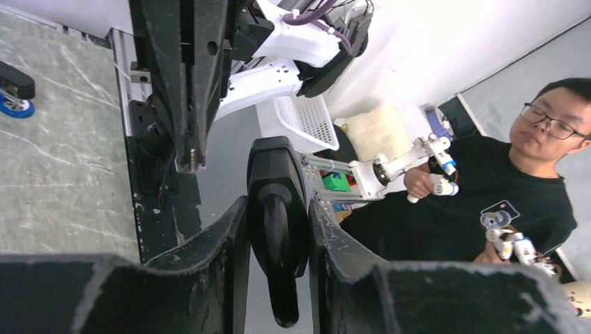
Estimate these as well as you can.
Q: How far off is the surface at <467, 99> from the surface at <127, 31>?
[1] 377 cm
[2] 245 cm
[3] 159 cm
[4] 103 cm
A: [2]
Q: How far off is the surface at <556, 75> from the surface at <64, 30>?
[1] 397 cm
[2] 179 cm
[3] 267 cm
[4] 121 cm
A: [3]
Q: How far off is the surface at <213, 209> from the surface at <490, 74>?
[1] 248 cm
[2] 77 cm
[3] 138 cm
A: [1]
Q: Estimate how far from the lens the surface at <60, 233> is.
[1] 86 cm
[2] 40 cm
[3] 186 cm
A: [2]
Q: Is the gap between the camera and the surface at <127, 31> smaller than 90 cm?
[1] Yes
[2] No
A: [1]
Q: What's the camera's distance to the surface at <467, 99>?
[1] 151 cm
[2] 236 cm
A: [2]
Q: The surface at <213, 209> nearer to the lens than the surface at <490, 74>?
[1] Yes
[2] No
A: [1]
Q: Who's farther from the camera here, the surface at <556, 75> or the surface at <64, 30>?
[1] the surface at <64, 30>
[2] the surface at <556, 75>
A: [2]
